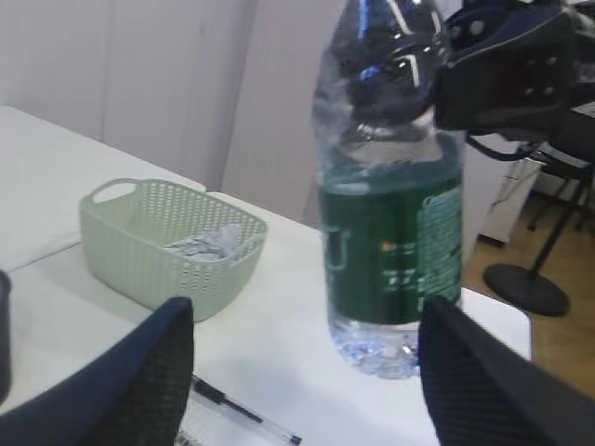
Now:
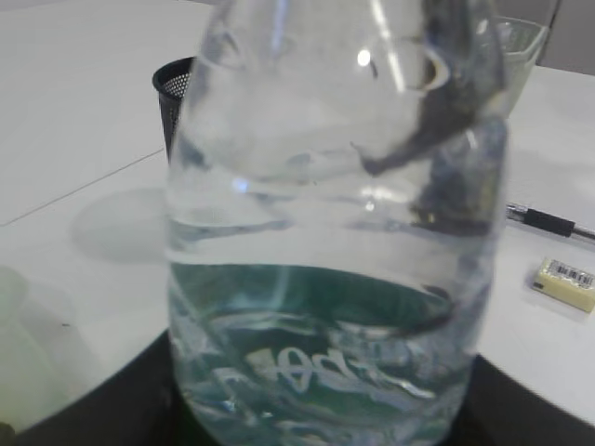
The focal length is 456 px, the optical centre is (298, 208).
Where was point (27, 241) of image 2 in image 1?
out of view
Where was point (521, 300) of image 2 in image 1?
out of view
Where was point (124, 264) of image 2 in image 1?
out of view
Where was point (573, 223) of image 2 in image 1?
[226, 394]
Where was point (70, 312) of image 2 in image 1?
out of view
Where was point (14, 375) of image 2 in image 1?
out of view
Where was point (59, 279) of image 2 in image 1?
out of view
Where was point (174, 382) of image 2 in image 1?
on the gripper
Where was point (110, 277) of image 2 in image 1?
out of view
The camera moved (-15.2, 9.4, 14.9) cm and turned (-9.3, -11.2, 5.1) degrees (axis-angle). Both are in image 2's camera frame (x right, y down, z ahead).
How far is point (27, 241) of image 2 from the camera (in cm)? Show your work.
Match in image 1: out of view, so can't triangulate
Depth by eye ≈ 28.6 cm
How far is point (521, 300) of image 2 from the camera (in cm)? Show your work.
Match in image 1: out of view, so can't triangulate
Depth by eye ≈ 25.9 cm
